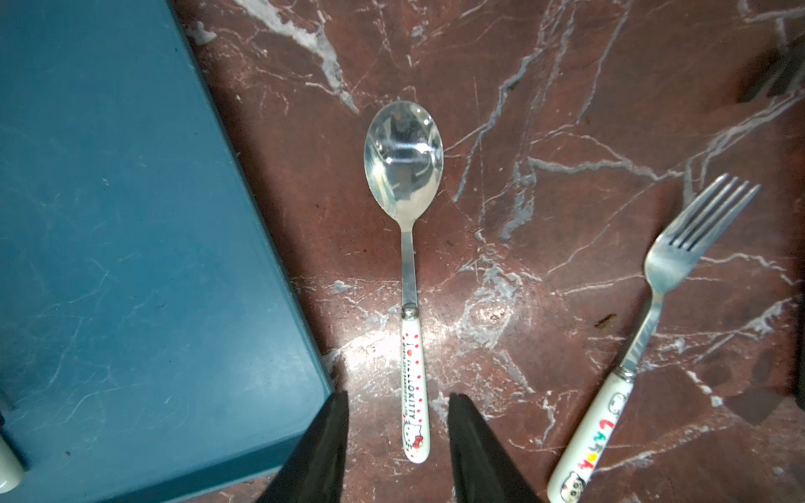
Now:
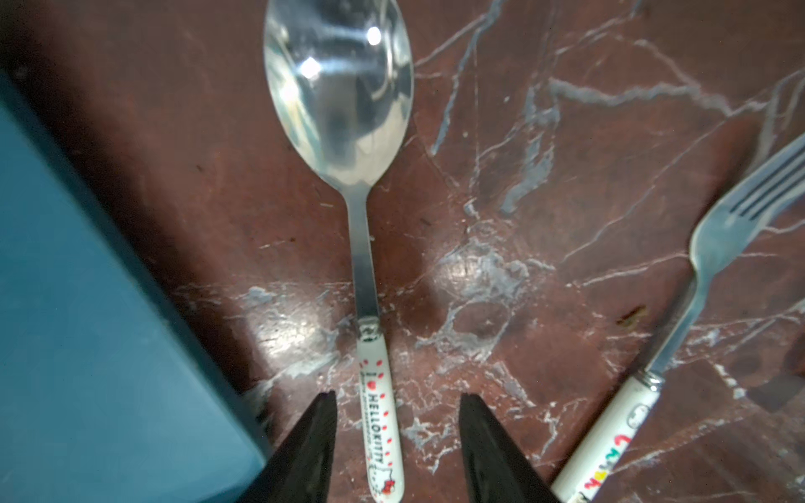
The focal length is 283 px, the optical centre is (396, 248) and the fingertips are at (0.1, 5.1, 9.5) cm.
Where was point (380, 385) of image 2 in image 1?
[415, 354]
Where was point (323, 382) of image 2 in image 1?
[375, 353]
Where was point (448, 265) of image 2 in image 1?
[464, 273]
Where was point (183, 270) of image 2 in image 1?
[297, 267]
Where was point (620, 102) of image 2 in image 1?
[576, 171]
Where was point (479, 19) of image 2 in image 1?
[482, 126]
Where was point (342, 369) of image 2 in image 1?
[388, 344]
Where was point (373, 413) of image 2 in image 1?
[409, 375]
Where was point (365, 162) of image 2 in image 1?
[413, 205]
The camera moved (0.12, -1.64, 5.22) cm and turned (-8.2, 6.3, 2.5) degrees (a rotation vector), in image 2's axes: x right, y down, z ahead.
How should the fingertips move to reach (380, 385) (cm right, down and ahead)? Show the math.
Match in image 1: (415, 354)
Lens distortion: small
Without the rotation = (415, 354) rotated by (8.2, -6.3, -2.5) degrees = (387, 309)
Disparity in y = 309 - 385 = -76 px
Pixels from centre = 309 - 248 = 61 px
Depth = (focal length * move down - pixels from centre * move ahead) / disparity = (283 * (-1.64) - 61 * 5.22) / (-76) = (-464.12 - 318.42) / (-76) = -782.54 / (-76) = 10.3 cm
Right of the camera ~ -0.6 cm
Down from the camera ~ 4.7 cm
Offset = (right, down, depth) - fingertips = (-0.6, 4.7, 10.3) - (0.1, 5.1, 9.5) = (-0.7, -0.4, 0.8) cm
Between the fingers? maybe
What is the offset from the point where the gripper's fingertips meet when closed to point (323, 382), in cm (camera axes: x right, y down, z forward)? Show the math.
Match in image 1: (375, 353)
Lens distortion: small
Without the rotation = (375, 353) rotated by (8.2, -6.3, -2.5) degrees = (348, 311)
Disparity in y = 311 - 382 = -71 px
Pixels from centre = 311 - 248 = 63 px
Depth = (focal length * move down - pixels from centre * move ahead) / disparity = (283 * (-1.64) - 63 * 5.22) / (-71) = (-464.12 - 328.86) / (-71) = -792.98 / (-71) = 11.2 cm
Right of the camera ~ -2.9 cm
Down from the camera ~ 5.0 cm
Offset = (right, down, depth) - fingertips = (-2.9, 5.0, 11.2) - (0.1, 5.1, 9.5) = (-3.0, -0.1, 1.7) cm
Between the fingers? no
